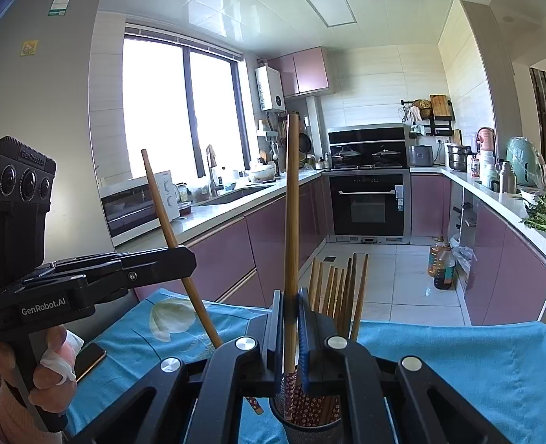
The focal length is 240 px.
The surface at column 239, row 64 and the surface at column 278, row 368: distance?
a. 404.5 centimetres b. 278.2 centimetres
b
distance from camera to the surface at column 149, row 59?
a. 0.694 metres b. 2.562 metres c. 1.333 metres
c
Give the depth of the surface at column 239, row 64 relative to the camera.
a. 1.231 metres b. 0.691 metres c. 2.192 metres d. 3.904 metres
c
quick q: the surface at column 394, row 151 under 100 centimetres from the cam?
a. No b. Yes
a
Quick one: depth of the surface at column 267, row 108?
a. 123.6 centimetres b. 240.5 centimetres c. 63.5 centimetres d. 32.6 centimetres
b
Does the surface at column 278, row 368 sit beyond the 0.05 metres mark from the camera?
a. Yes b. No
a
